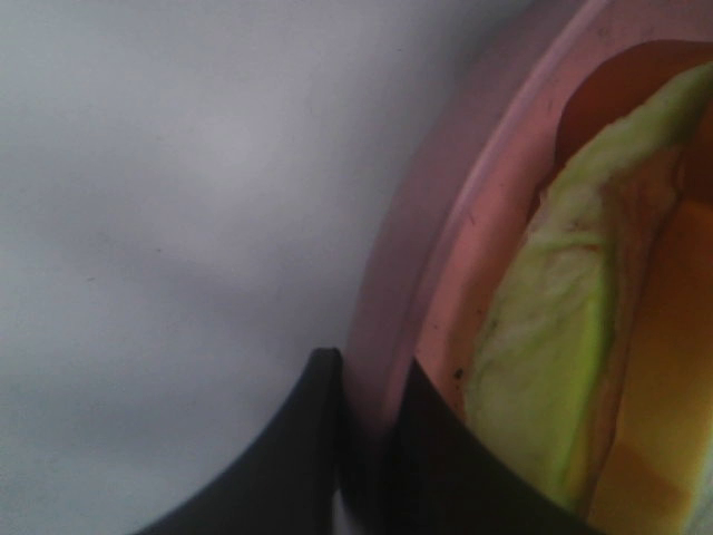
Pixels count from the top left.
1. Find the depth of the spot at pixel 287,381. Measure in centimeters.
22.8 centimeters
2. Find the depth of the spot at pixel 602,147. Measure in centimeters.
11.7 centimeters
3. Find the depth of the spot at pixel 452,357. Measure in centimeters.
12.5 centimeters
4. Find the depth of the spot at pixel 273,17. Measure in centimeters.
17.5 centimeters
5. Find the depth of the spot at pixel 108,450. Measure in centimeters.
21.1 centimeters
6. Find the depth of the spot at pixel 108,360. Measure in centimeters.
19.7 centimeters
